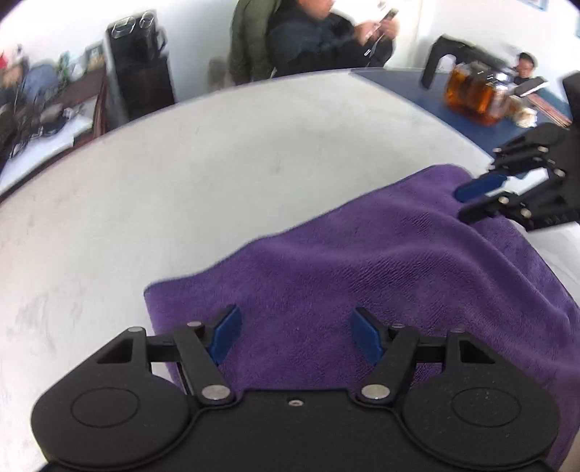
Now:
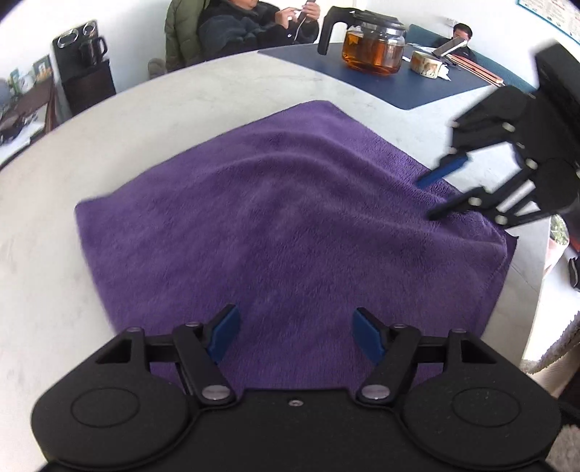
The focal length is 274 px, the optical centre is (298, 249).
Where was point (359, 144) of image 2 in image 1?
[497, 236]
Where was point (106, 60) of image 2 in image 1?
[163, 56]
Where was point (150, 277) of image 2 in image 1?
hidden
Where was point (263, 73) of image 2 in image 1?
[366, 104]
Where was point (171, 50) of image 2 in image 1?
[237, 51]
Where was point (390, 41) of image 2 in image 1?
[497, 87]
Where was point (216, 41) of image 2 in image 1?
[289, 49]
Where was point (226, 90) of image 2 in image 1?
[330, 122]
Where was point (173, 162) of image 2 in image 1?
[285, 235]
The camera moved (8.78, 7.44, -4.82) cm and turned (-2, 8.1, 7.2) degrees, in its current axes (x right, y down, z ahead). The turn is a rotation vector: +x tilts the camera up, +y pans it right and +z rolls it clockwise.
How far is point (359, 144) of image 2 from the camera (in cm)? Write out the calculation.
Match in image 1: (497, 236)
Lens distortion: too large to triangulate
Depth by eye ≈ 28.2 cm
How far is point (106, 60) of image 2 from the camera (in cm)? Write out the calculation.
Match in image 1: (163, 56)
Lens distortion: too large to triangulate
Depth by eye ≈ 99.2 cm
